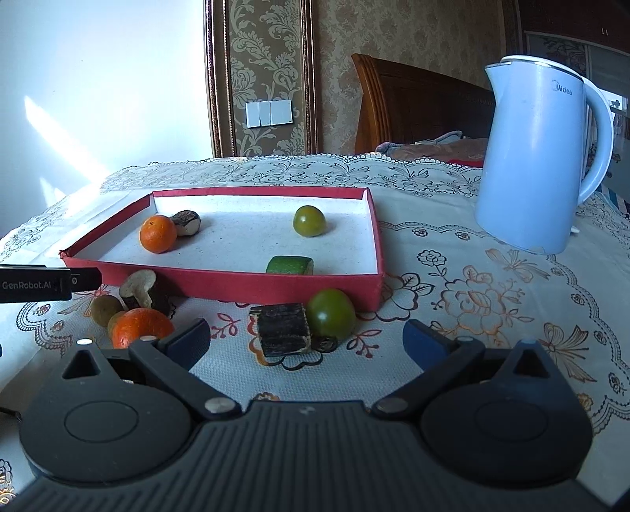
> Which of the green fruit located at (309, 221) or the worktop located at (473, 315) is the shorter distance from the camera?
the worktop
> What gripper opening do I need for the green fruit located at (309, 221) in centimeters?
3.5 cm
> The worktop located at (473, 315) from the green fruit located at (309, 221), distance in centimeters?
18.1 cm
